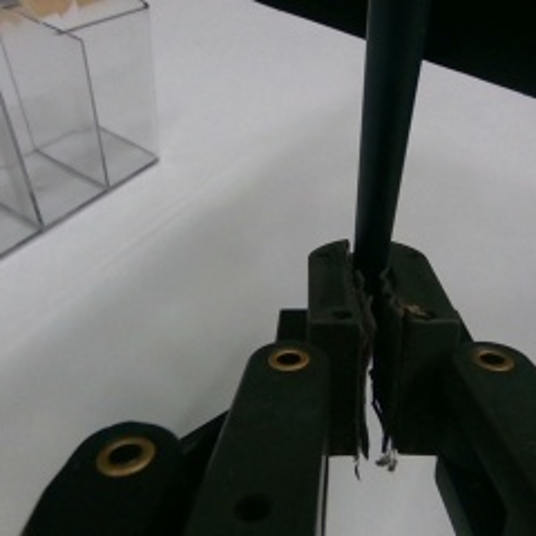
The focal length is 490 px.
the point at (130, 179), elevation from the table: 0.0 inches
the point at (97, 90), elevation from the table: 2.3 inches
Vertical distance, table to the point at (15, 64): 3.2 inches
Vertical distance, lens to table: 6.9 inches
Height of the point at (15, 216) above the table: 0.6 inches
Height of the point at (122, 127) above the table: 1.3 inches
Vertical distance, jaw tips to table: 3.6 inches
